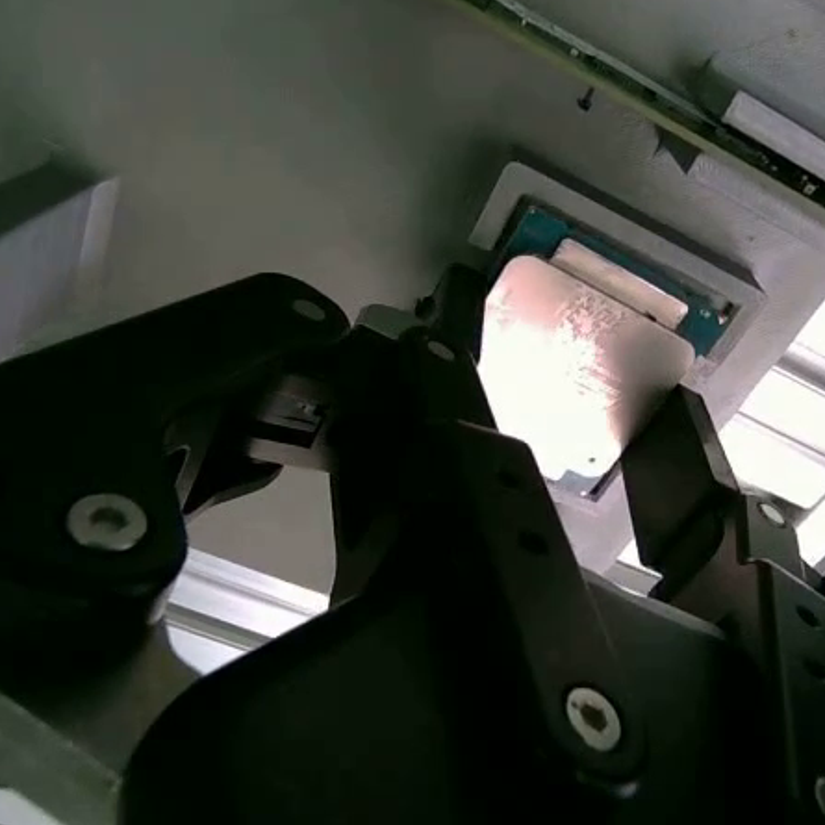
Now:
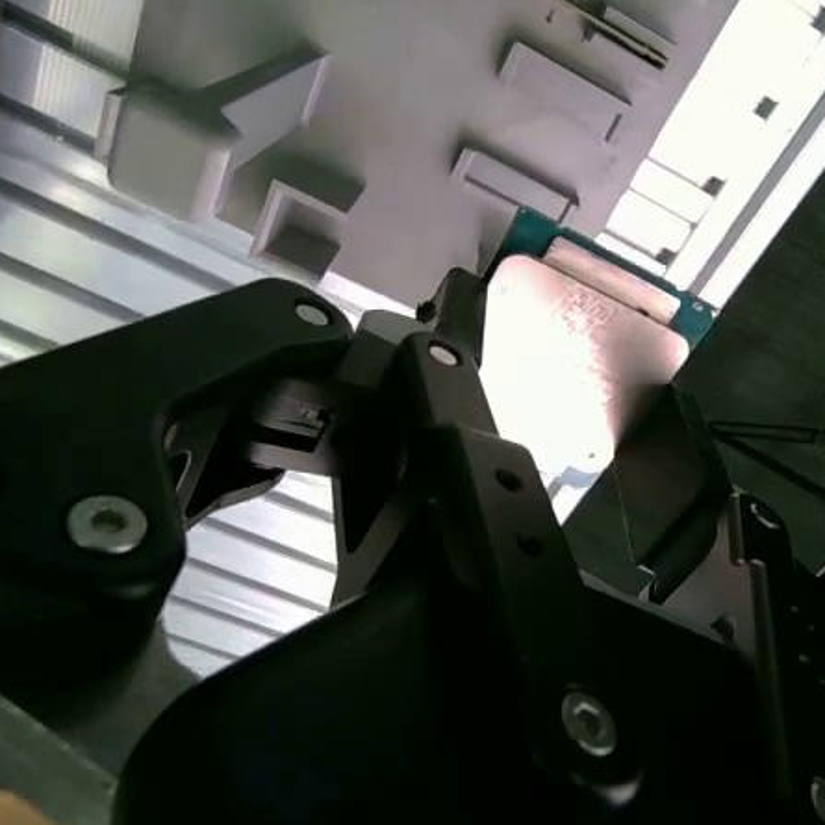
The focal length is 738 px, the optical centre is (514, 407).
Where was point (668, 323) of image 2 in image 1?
moved
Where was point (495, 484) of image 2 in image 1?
on the gripper
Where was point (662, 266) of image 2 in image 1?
hidden
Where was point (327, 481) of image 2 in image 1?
hidden
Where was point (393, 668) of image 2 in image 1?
on the gripper
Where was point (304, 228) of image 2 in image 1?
hidden
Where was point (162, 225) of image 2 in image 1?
out of view
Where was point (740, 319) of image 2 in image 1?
hidden
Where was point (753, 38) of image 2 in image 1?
out of view
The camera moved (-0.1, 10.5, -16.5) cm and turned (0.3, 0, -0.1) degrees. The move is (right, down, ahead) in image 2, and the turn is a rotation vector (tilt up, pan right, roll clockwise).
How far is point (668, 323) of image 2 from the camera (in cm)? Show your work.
Same point in image 1: it moved, so can't triangulate
Depth by eye ~ 14.5 cm
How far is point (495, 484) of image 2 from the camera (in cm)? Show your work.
Same point in image 1: it moves with the camera, so can't triangulate
Depth by eye ~ 8.6 cm
